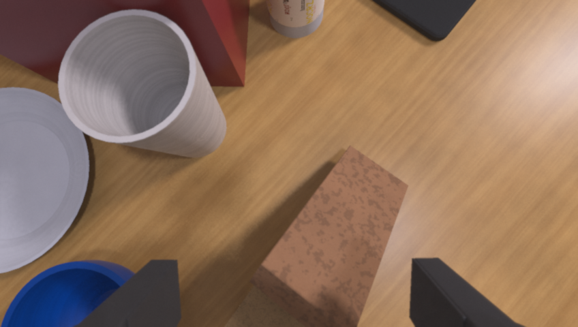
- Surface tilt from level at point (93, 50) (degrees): 84 deg
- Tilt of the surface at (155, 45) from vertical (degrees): 6 deg
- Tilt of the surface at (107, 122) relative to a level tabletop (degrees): 84 deg
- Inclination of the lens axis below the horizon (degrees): 80 deg
